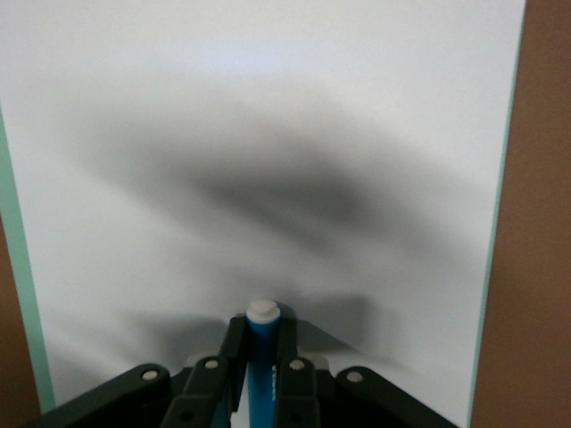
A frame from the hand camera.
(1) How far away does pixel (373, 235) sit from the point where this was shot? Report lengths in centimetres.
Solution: 15 centimetres
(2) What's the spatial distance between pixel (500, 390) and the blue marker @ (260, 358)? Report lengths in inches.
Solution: 5 inches
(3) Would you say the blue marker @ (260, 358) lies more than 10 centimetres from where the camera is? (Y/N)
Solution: Y
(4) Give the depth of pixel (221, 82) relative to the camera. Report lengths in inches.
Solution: 6 inches
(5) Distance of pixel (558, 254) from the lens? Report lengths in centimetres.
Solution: 15 centimetres
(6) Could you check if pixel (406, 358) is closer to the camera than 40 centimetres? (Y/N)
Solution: Y
